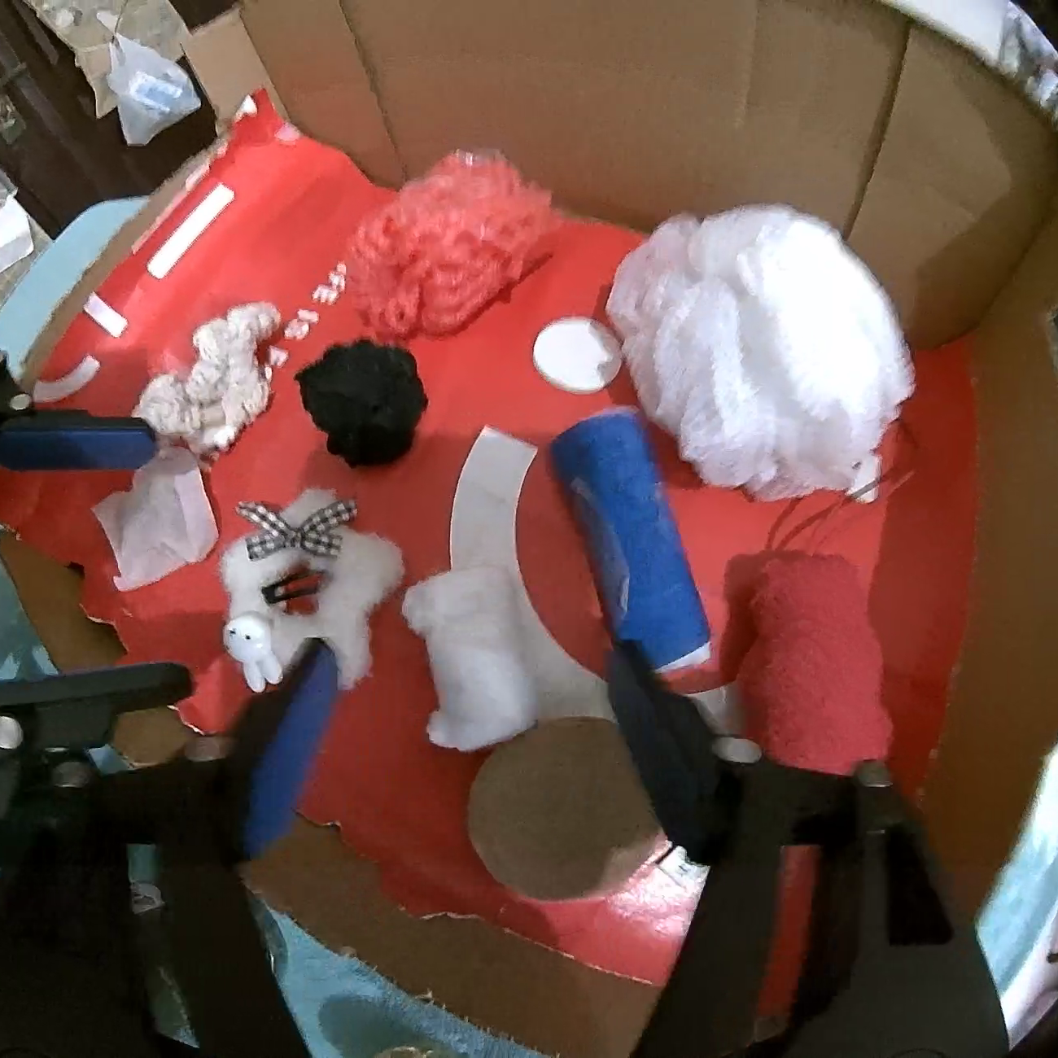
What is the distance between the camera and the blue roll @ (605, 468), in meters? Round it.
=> 0.14 m
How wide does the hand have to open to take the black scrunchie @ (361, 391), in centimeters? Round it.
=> 4 cm
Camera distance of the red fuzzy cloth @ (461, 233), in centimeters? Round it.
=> 14 cm
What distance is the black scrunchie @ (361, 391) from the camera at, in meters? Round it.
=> 0.14 m
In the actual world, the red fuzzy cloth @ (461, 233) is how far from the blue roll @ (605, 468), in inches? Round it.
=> 3 in
